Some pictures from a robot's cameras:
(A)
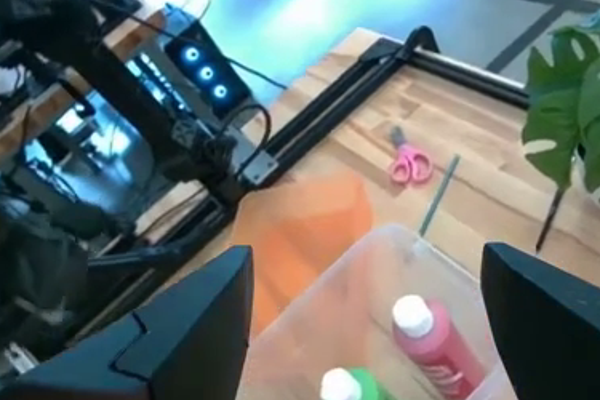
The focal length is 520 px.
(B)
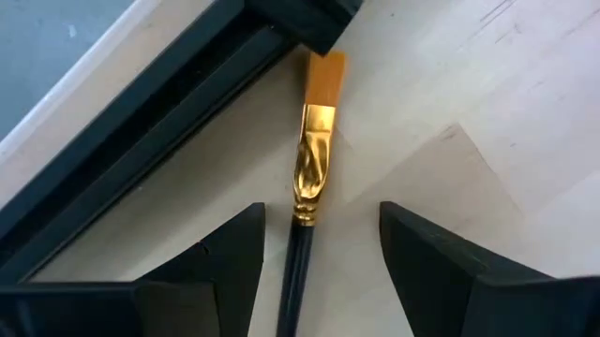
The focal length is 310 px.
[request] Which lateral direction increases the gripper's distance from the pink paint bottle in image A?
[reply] left
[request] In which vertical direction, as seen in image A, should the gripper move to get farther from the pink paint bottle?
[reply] up
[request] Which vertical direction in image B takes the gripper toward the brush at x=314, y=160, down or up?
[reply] up
